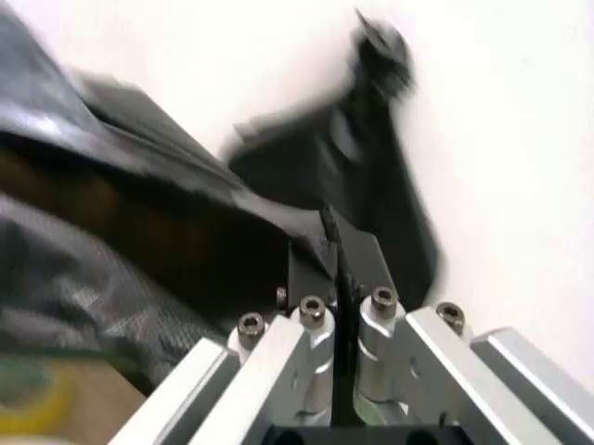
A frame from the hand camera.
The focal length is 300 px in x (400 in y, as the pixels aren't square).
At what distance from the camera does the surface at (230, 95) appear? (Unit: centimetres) I'd estimate 43.7 centimetres.
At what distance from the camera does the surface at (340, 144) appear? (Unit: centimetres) I'd estimate 37.8 centimetres.
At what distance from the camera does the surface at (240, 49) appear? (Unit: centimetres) I'd estimate 42.1 centimetres.
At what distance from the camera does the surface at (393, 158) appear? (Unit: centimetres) I'd estimate 35.9 centimetres.
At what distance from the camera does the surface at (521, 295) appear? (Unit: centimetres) I'd estimate 36.5 centimetres.
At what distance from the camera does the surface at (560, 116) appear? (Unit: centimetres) I'd estimate 32.4 centimetres.
